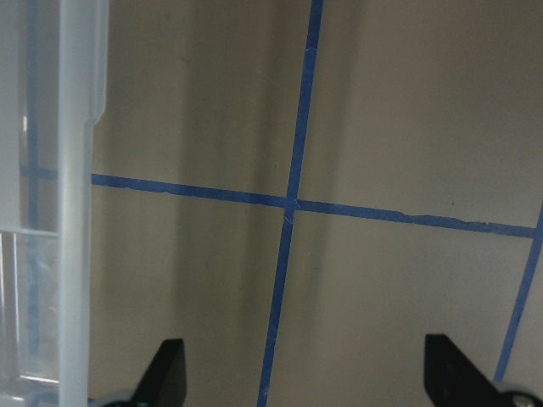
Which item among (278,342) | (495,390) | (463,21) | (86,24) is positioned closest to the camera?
(495,390)

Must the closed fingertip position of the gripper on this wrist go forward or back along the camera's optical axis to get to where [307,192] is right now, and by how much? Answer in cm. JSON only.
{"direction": "forward", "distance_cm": 20.6}

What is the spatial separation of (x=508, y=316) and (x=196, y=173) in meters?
0.34

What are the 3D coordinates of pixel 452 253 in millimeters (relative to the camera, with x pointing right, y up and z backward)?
(173, -48, -380)

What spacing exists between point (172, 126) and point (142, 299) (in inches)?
6.79

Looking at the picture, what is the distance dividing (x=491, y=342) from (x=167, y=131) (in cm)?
38.2

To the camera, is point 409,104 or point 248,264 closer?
point 409,104

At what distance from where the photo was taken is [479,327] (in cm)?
39.8

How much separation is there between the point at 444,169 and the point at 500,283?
0.432 feet

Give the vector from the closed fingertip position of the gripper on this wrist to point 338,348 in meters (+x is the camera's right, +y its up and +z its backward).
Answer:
(0.055, -0.091, -0.242)

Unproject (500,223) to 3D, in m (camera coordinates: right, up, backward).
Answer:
(0.215, -0.019, -0.374)

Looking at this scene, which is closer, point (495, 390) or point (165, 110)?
point (495, 390)

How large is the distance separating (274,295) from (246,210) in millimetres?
90

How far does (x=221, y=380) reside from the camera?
1.345 feet

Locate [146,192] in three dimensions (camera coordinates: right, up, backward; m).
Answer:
(-0.118, 0.010, -0.366)

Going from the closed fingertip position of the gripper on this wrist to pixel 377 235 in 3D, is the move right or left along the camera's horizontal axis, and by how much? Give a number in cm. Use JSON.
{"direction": "right", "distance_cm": 8.8}

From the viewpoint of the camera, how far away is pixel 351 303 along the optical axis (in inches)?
15.40

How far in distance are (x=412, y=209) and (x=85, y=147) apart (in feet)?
0.97

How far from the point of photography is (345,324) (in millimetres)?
396

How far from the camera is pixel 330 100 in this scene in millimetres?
348

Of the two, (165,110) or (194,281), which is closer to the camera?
(165,110)

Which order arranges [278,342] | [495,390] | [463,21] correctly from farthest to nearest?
[278,342] → [463,21] → [495,390]

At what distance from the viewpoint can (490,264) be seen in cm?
38.3

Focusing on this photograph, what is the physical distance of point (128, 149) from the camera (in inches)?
14.05

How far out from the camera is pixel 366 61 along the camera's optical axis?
34.1 cm

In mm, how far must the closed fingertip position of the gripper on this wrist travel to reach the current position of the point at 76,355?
103

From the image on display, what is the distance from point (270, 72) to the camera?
34.3 cm
